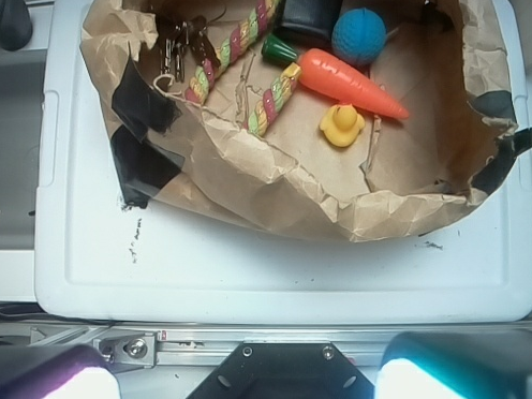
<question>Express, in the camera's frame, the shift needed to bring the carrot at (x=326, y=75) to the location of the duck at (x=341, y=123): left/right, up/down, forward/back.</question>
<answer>right 11 mm, down 37 mm, forward 0 mm</answer>
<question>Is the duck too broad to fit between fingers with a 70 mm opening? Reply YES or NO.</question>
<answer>NO</answer>
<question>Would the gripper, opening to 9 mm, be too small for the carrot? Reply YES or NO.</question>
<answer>YES</answer>
